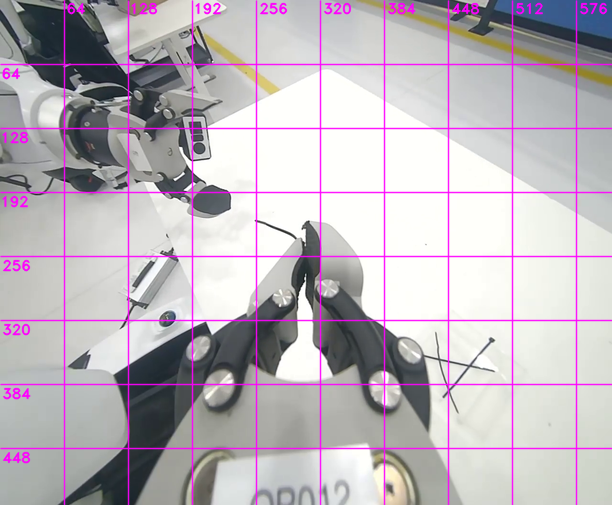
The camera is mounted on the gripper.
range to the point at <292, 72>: 163.0 cm.
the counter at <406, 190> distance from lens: 40.2 cm.
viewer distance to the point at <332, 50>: 168.0 cm.
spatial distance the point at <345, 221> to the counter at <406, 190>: 13.1 cm.
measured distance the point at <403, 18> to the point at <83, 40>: 215.7 cm.
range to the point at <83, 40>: 112.9 cm.
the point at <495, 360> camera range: 28.1 cm.
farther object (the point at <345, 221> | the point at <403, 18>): The point at <403, 18>.
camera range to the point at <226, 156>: 48.7 cm.
